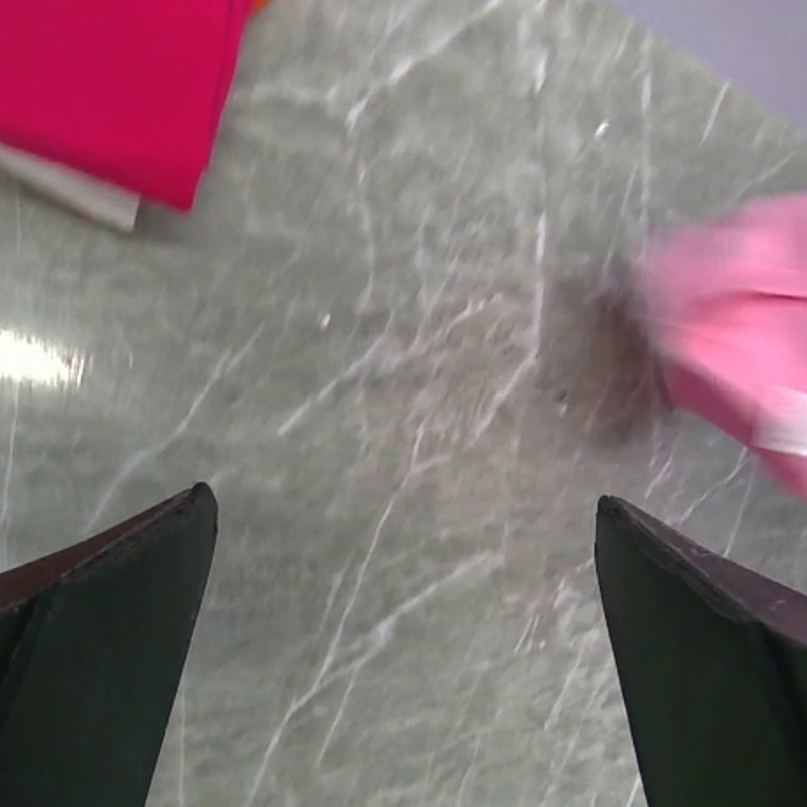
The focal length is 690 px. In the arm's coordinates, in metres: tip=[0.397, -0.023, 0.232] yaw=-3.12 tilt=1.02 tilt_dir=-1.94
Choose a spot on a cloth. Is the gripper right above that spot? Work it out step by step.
Cloth: at (109, 88)
Spot straight below the gripper: (185, 470)
Offset right in the picture: about -0.046 m
Offset up in the picture: about 0.146 m
Picture right, in the arm's axes = (cos(yaw), sin(yaw)) = (cos(-3.12), sin(-3.12)) = (-1.000, -0.022)
Picture up, in the arm's axes = (-sin(yaw), cos(yaw)) = (0.022, -1.000)
Move = offset right * picture right + offset up * picture up = -0.046 * (-1.000, -0.022) + 0.146 * (0.022, -1.000) = (0.049, -0.145) m
Target = tip + move = (0.397, -0.023) + (0.049, -0.145) = (0.446, -0.168) m
Length of the move = sqrt(0.049^2 + (-0.145)^2) = 0.153 m
Lined up (within 0.02 m)? 0.153 >= 0.02, so no
